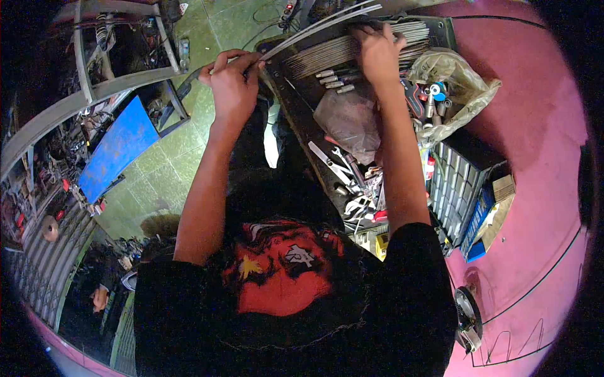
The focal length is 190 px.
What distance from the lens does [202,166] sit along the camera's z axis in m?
0.283

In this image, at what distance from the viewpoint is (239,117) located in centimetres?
27.7

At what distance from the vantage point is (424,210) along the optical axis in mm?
279

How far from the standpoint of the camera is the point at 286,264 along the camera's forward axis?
24.6 centimetres

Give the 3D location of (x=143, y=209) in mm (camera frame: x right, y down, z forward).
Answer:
(-1701, 223, 1650)

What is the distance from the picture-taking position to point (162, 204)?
60.13 inches

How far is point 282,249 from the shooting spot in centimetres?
26.6

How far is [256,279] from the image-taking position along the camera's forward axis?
22.9 cm

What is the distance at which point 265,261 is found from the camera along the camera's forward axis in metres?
0.273

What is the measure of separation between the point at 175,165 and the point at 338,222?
1.402 m

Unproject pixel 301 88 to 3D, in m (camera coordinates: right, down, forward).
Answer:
(0.011, -0.218, 0.380)

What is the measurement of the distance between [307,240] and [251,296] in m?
0.125

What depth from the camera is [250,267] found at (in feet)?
0.827

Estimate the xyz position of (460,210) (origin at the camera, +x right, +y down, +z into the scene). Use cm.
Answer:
(43.3, 5.5, 37.3)
